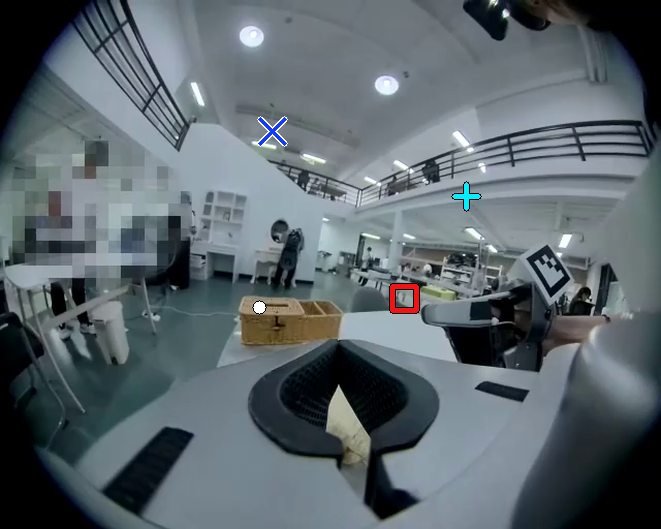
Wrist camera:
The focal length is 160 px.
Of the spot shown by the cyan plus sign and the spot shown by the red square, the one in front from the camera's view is the spot shown by the cyan plus sign.
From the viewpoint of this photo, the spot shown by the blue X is 5.4 meters away.
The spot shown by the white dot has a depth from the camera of 0.4 meters.
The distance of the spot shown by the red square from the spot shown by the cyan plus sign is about 3.2 meters.
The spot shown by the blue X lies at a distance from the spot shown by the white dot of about 8.2 meters.
